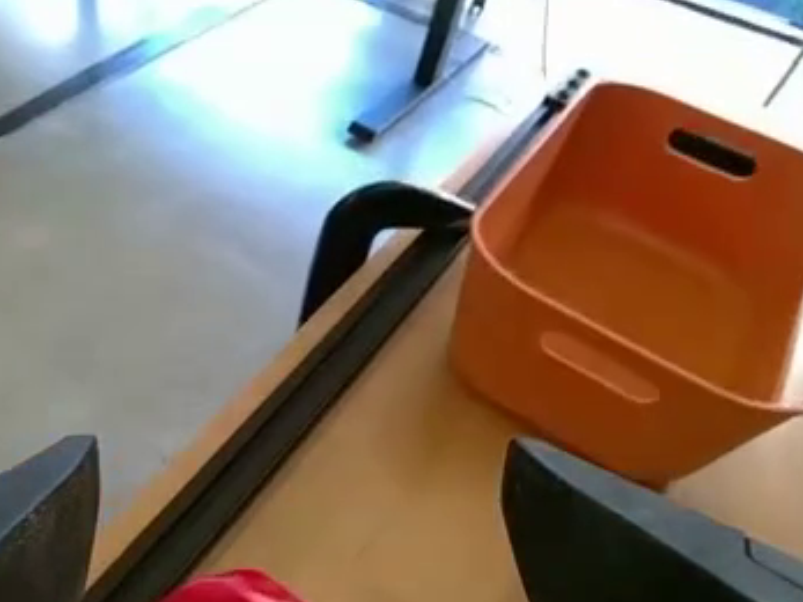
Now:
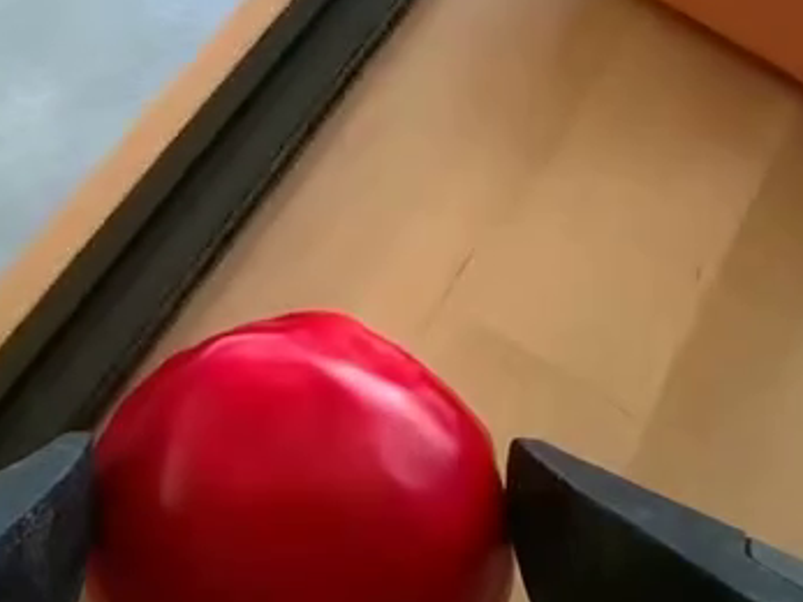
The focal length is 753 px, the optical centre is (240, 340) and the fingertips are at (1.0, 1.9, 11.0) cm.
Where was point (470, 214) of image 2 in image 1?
[369, 520]
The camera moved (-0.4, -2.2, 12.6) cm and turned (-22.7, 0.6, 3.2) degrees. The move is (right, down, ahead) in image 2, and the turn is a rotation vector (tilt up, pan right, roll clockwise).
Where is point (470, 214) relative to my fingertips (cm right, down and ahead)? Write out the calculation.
Match in image 1: (369, 520)
Lens distortion: small
With the camera's turn undone = (369, 520) rotated by (22.7, -0.6, -3.2) degrees = (361, 210)
Shift in x = 361 − 470 = -109 px
Pixels from centre = 361 − 240 = 121 px
Depth = (focal length × move right − pixels from centre × move ahead) / shift = (753 × (-0.4) − 121 × 12.6) / (-109) = (-301.2 − 1524.6) / (-109) = -1825.8 / (-109) = 16.8 cm
Right of the camera = (x − centre x) × depth / focal length = (470 − 240) × 16.8 / 753 = 5.1 cm
Down from the camera = (y − centre y) × depth / focal length = (214 − 340) × 16.8 / 753 = -2.8 cm
From the fingertips = (right, down, depth) − fingertips = (5.1, -2.8, 16.8) − (1.0, 1.9, 11.0) = (4.1, -4.7, 5.8) cm
Is that point where the fingertips would close? no
